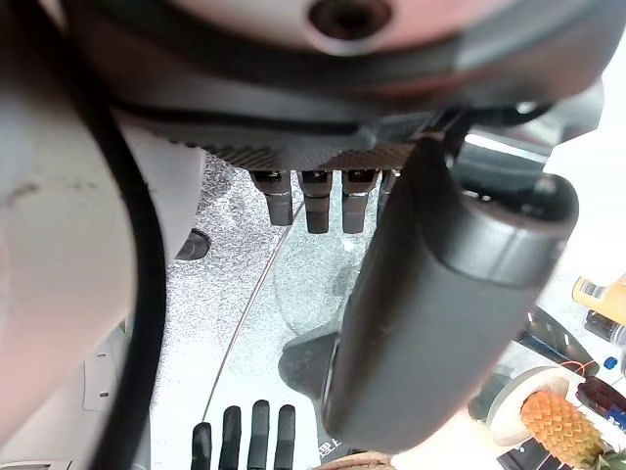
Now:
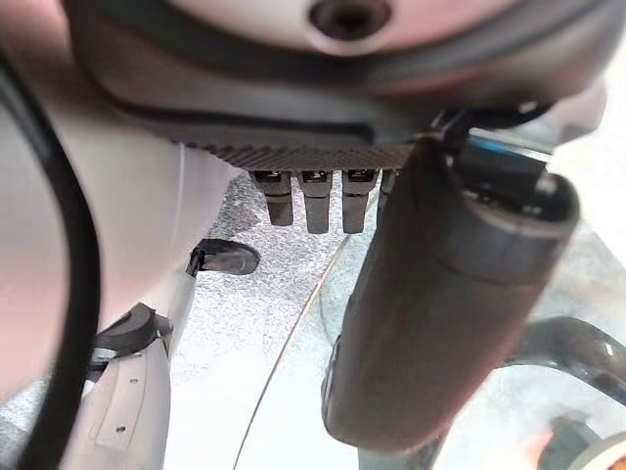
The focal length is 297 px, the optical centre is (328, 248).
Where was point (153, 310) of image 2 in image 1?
hidden
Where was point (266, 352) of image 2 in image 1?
[221, 337]
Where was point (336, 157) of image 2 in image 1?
on the gripper
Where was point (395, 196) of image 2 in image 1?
on the gripper
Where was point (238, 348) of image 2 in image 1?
[191, 335]
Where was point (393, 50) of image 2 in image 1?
on the gripper
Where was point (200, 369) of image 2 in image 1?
hidden
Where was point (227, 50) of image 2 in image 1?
on the gripper
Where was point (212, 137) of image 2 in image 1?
on the gripper
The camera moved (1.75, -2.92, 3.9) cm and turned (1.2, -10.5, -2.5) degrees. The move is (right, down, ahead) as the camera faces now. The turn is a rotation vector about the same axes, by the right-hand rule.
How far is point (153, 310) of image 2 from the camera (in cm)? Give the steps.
Same point in image 1: hidden, so can't triangulate
Estimated depth ≈ 35.6 cm
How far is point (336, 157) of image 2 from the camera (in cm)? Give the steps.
Same point in image 1: it moves with the camera, so can't triangulate
Estimated depth ≈ 7.2 cm
